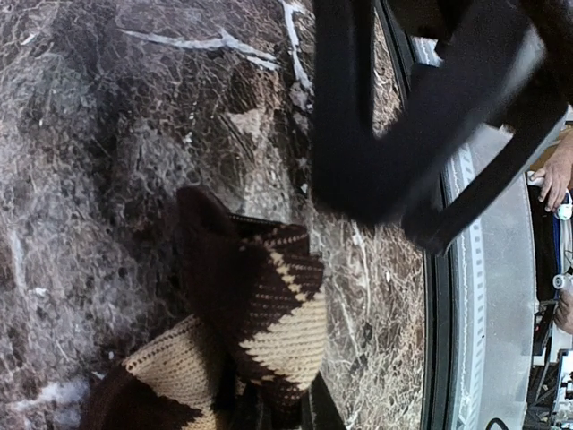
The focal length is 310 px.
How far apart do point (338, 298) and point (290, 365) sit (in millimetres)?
68

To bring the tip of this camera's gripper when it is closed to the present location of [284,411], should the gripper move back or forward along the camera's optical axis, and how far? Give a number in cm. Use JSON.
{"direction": "back", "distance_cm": 2.4}

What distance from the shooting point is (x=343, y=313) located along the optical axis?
0.134 metres

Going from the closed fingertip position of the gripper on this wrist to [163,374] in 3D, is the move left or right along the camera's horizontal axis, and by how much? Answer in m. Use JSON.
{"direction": "left", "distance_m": 0.035}

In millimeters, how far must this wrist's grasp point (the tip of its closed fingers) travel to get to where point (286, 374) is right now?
27

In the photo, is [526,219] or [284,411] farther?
[526,219]

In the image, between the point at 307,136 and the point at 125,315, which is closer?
the point at 125,315

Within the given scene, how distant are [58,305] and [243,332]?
0.056m

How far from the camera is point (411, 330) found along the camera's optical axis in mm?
166

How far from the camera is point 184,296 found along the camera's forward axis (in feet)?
0.309

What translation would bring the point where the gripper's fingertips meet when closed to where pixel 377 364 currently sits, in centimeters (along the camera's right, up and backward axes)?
(4.9, -2.4, -5.2)

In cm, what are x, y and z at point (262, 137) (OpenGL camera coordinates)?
(-0.7, 3.2, -12.2)

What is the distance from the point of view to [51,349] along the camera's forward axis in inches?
2.62

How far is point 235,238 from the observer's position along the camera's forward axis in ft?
0.228

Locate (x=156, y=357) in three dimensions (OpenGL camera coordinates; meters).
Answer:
(-0.034, -0.039, -0.075)

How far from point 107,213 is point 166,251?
0.073ft

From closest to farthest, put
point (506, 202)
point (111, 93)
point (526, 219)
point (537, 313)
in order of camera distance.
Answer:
point (111, 93)
point (506, 202)
point (526, 219)
point (537, 313)

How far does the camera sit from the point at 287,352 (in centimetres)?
7.0

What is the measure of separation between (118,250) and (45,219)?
0.025 m

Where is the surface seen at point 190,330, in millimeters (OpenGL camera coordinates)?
(-27, -34, -85)

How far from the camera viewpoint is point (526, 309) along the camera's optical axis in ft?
1.296

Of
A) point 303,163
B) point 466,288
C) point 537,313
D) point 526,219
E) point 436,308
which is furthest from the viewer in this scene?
point 537,313

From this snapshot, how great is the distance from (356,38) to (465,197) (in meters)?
0.064

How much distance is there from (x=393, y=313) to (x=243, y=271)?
0.123m

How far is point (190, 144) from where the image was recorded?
103 mm

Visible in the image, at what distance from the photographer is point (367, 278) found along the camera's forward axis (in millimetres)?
147
